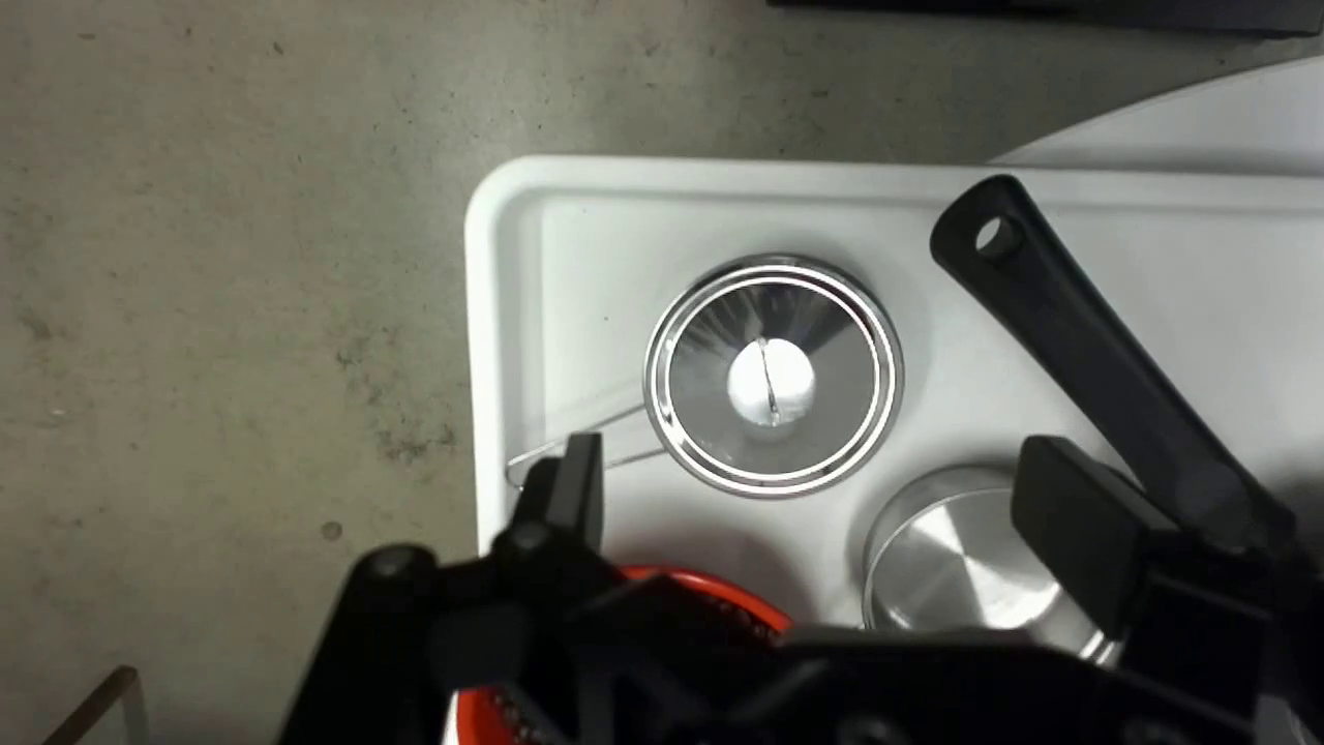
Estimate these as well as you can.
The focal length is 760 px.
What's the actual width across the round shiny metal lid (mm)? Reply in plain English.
The round shiny metal lid has a width of 99 mm.
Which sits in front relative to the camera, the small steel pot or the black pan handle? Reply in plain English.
Of the small steel pot and the black pan handle, the camera is closer to the black pan handle.
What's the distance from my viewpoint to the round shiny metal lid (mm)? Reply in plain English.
The estimated depth of the round shiny metal lid from the camera is 304 mm.
